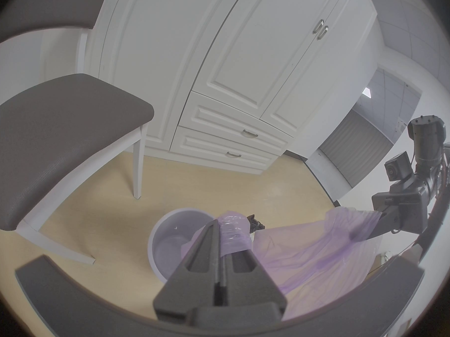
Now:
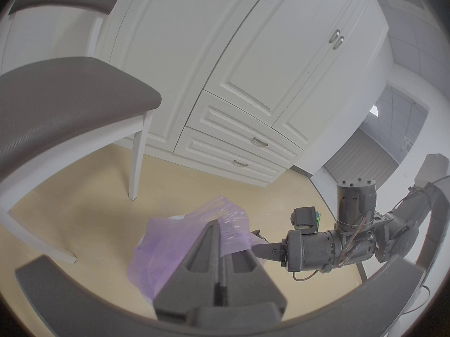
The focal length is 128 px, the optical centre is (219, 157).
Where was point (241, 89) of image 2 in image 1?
[228, 87]
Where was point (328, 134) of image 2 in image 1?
[320, 119]
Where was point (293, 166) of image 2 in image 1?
[286, 152]
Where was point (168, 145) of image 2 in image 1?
[163, 145]
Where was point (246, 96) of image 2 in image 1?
[233, 93]
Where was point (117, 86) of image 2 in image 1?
[114, 107]
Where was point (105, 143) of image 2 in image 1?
[112, 157]
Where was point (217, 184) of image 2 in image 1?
[213, 176]
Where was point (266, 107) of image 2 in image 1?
[253, 100]
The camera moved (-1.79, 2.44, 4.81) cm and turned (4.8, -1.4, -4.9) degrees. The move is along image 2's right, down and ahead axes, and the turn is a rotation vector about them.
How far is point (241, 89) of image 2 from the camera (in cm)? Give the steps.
Match in image 1: (228, 87)
Lens distortion: too large to triangulate
Depth ~ 50.3 cm
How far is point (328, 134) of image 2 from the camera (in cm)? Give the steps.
Match in image 1: (320, 119)
Lens distortion: too large to triangulate
Depth ~ 150.3 cm
